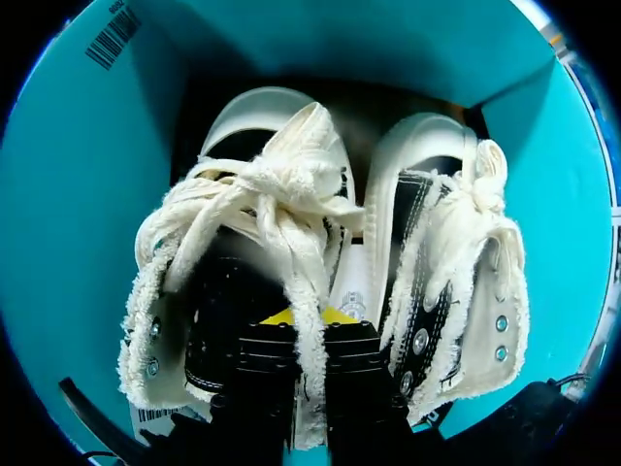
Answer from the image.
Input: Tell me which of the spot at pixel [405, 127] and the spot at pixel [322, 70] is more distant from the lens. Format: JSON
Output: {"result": "spot at pixel [322, 70]"}
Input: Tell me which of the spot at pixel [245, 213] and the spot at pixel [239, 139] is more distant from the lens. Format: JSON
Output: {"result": "spot at pixel [239, 139]"}
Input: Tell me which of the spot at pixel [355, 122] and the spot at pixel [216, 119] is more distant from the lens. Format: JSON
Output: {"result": "spot at pixel [355, 122]"}
